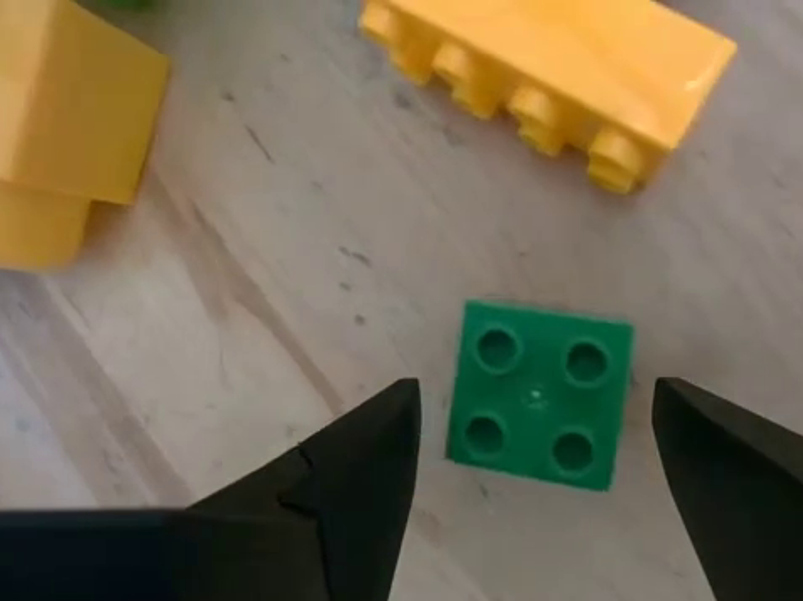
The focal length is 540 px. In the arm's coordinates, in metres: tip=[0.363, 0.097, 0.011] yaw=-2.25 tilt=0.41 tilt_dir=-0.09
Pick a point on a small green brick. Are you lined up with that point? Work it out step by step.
Small green brick: pixel (542, 377)
Spot straight below the gripper: (536, 398)
Error right in the picture ~ 0.003 m
Error up in the picture ~ 0.005 m
Picture right, in the arm's axes = (cos(yaw), sin(yaw)) = (cos(-2.25), sin(-2.25)) = (-0.628, -0.778)
Picture up, in the arm's axes = (-sin(yaw), cos(yaw)) = (0.778, -0.628)
Move = error right * picture right + error up * picture up = 0.003 * (-0.628, -0.778) + 0.005 * (0.778, -0.628) = (0.002, -0.005) m
Target = tip + move = (0.363, 0.097) + (0.002, -0.005) = (0.365, 0.092) m
Length of the move = sqrt(0.002**2 + (-0.005)**2) = 0.005 m
Lined up (within 0.02 m)? 0.005 < 0.02, so yes
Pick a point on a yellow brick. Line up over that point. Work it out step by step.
Yellow brick: pixel (600, 68)
Spot straight below the gripper: (536, 398)
Error right in the picture ~ 0.013 m
Error up in the picture ~ 0.057 m
Picture right, in the arm's axes = (cos(yaw), sin(yaw)) = (cos(-2.25), sin(-2.25)) = (-0.628, -0.778)
Picture up, in the arm's axes = (-sin(yaw), cos(yaw)) = (0.778, -0.628)
Move = error right * picture right + error up * picture up = 0.013 * (-0.628, -0.778) + 0.057 * (0.778, -0.628) = (0.036, -0.046) m
Target = tip + move = (0.363, 0.097) + (0.036, -0.046) = (0.399, 0.051) m
Length of the move = sqrt(0.036**2 + (-0.046)**2) = 0.058 m
Lined up before moving (within 0.02 m)? 0.058 >= 0.02, so no
